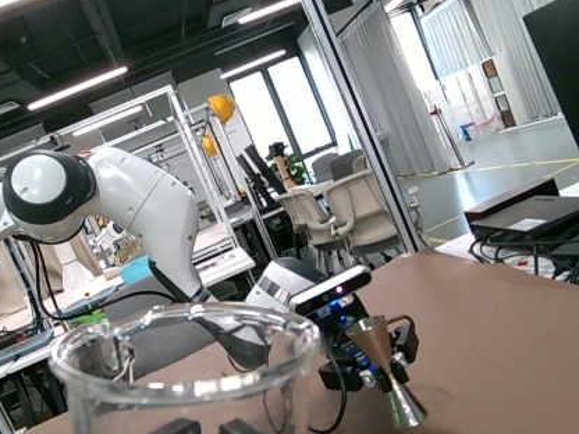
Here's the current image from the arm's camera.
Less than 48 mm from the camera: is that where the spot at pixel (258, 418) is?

No

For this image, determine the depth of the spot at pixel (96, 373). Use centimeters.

That's 11.1 cm.

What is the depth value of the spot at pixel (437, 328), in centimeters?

Looks like 95.7 cm.

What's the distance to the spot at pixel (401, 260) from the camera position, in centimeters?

The depth is 143.2 cm.

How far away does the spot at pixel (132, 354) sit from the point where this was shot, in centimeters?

About 12.3 cm from the camera.

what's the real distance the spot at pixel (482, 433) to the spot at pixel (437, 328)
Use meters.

Close to 0.326 m.

